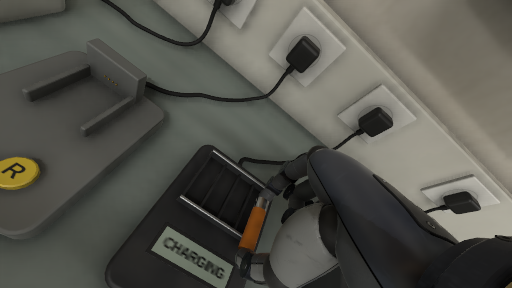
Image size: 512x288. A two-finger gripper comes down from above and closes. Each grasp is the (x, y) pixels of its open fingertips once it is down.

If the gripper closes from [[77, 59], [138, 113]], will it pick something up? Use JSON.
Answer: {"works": true}

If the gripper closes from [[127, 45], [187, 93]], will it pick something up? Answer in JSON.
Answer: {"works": false, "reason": "misses"}

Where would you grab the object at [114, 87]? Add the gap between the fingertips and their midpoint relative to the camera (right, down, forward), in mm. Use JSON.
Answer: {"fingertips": [[52, 66], [129, 119]], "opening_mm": 75, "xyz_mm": [-149, -46, 182]}

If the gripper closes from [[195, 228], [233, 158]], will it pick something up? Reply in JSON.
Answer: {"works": true}

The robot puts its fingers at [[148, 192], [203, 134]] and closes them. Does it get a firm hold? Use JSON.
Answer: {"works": false, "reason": "misses"}

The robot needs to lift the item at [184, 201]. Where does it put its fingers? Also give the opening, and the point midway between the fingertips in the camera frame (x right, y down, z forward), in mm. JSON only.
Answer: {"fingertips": [[186, 167], [253, 212]], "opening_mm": 86, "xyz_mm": [-37, 49, 210]}

